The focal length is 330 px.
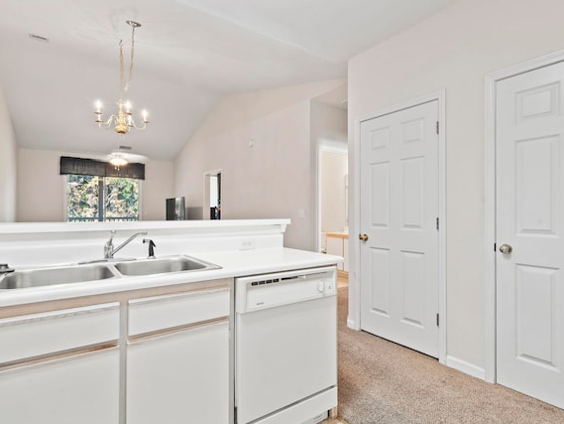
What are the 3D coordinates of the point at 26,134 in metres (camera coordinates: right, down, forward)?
(-5.38, -1.63, 6.85)

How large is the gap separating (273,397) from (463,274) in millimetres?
1572

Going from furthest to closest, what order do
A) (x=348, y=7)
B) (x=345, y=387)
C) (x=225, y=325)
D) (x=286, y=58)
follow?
1. (x=286, y=58)
2. (x=348, y=7)
3. (x=345, y=387)
4. (x=225, y=325)

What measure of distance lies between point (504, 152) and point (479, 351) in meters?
1.31

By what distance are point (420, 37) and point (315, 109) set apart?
1.93 meters

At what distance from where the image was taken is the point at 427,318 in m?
2.52

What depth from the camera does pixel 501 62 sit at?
2.08 metres

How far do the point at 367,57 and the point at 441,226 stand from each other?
5.66 feet

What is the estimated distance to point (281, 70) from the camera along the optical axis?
13.2 feet

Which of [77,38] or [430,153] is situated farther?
[77,38]

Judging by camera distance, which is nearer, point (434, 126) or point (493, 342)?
point (493, 342)

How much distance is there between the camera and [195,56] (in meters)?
3.97

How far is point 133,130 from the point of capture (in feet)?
24.1

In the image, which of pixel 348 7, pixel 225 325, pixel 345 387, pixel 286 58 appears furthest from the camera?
pixel 286 58

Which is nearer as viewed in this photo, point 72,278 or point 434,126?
point 72,278

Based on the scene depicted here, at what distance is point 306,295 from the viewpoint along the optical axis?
1.67m

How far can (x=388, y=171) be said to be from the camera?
283 cm

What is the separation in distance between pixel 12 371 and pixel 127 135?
7.43 m

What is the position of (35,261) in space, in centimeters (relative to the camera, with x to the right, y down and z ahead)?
(-123, 25, 163)

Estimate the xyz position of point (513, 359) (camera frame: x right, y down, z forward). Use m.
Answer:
(1.43, 0.91, 2.01)

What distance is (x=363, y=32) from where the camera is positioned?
2782 mm

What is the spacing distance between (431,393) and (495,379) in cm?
47

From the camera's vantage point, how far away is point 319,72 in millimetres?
3867
